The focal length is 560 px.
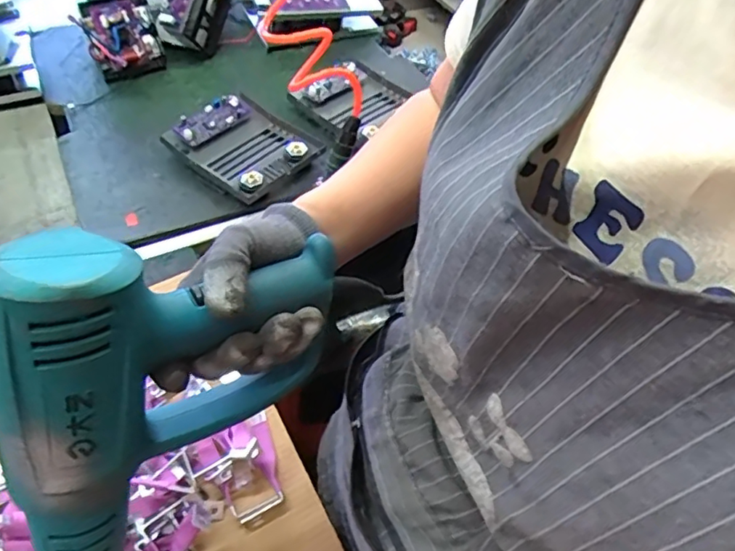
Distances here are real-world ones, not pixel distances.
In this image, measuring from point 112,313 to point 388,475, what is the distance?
0.203 m

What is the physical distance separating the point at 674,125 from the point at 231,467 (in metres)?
0.427

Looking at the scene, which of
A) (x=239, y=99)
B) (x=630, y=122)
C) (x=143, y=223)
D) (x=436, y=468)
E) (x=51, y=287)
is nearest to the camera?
(x=630, y=122)

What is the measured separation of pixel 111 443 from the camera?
290 millimetres

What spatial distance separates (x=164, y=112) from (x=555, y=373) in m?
0.758

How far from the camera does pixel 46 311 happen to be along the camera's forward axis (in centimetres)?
23.9

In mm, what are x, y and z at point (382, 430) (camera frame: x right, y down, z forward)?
(9, 103, 379)

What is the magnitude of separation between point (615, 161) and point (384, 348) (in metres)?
0.250

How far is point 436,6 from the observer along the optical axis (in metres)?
1.293

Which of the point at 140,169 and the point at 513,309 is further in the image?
the point at 140,169

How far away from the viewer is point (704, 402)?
18.5 centimetres

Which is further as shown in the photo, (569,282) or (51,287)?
(51,287)

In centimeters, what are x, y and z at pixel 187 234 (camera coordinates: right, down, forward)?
(-22.6, -5.1, 69.1)

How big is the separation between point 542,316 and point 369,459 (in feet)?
0.688

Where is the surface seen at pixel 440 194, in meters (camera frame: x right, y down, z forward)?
(0.034, -0.038, 0.268)

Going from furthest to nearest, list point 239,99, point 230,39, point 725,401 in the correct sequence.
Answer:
1. point 230,39
2. point 239,99
3. point 725,401

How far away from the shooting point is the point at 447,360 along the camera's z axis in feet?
0.920

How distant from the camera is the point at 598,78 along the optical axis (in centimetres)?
22.0

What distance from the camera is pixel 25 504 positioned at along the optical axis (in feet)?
0.940

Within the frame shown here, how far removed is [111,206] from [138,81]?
27.5 cm

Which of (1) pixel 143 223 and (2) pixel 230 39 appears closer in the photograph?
(1) pixel 143 223

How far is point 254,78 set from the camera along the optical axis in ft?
2.986

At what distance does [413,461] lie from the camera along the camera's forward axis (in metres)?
0.348
